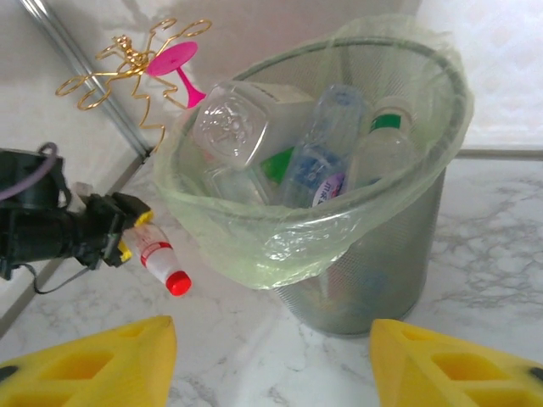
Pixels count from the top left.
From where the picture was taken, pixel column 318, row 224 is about 21.3 cm away.
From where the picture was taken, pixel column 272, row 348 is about 45.6 cm away.
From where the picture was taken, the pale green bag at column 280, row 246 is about 22.3 cm away.
